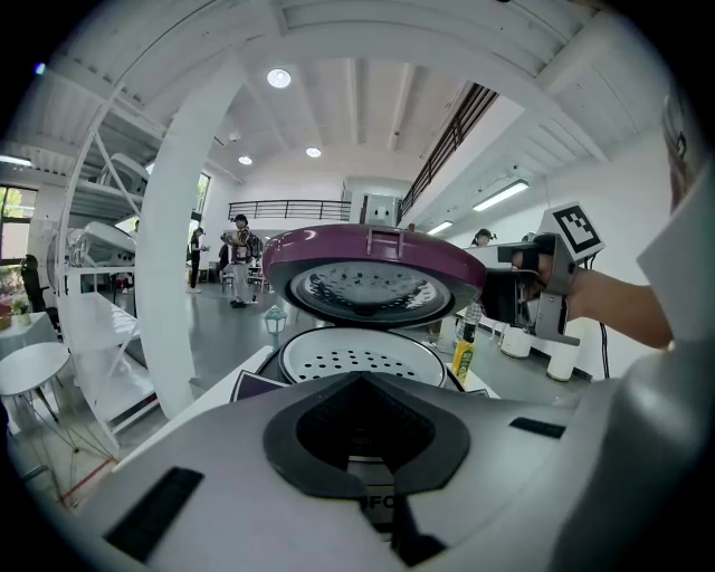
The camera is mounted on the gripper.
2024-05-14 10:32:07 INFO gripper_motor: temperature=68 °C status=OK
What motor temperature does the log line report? The log line reports a motor temperature of 68 °C.
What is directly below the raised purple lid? A round white tray or basket with holes in it is below the lid.
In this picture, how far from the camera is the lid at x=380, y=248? 0.14m
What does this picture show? A fisheye view from a gripper in a bright white hall, with an open purple-lidded pot or steamer in front and people standing in the background.
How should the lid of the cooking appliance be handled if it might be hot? Hold it by its handle and open it slowly, keeping clear of any steam.
